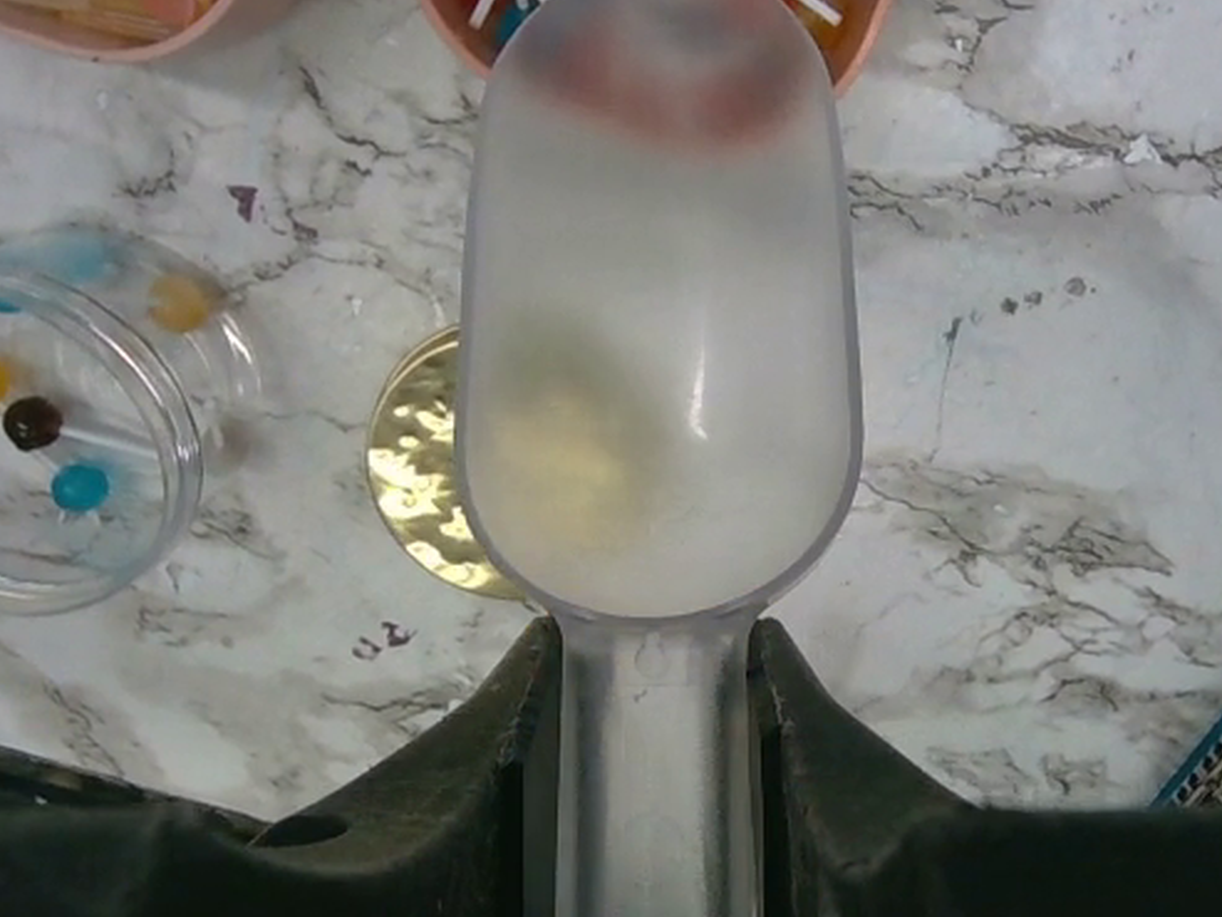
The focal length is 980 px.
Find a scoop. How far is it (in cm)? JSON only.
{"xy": [655, 333], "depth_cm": 12.7}
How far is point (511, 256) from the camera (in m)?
0.13
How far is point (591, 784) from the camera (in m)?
0.13
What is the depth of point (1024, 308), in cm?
27.2
